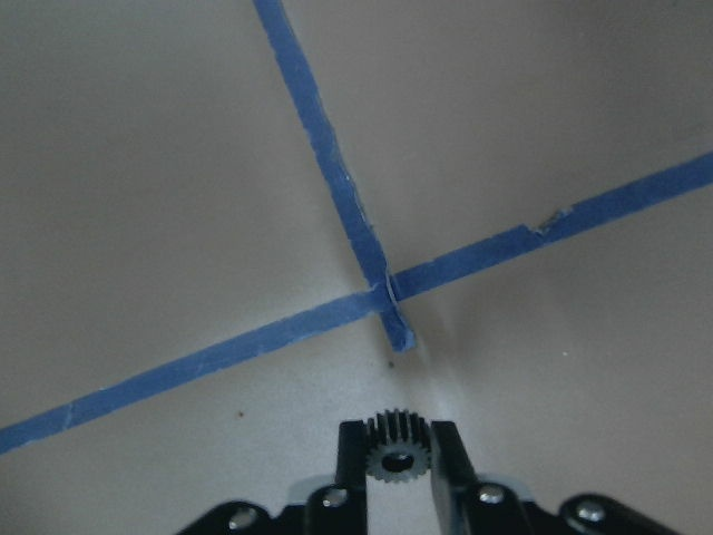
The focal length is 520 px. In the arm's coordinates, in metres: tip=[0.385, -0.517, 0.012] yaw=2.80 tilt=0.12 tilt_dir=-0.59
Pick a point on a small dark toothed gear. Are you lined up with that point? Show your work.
Small dark toothed gear: at (399, 440)
Going straight down, the gripper lands at: (396, 454)
Error right in the picture ≈ 0.002 m
Error up in the picture ≈ 0.008 m
Picture right, in the arm's axes = (cos(yaw), sin(yaw)) = (cos(2.80), sin(2.80)) = (-0.942, 0.335)
Picture up, in the arm's axes = (-sin(yaw), cos(yaw)) = (-0.335, -0.942)
Move = error right × picture right + error up × picture up = 0.002 × (-0.942, 0.335) + 0.008 × (-0.335, -0.942) = (-0.005, -0.007) m
Target = tip + move = (0.385, -0.517) + (-0.005, -0.007) = (0.380, -0.524) m
Distance to move = √((-0.005)² + (-0.007)²) = 0.009 m
Lined up (within 0.02 m)? 0.009 < 0.02, so yes
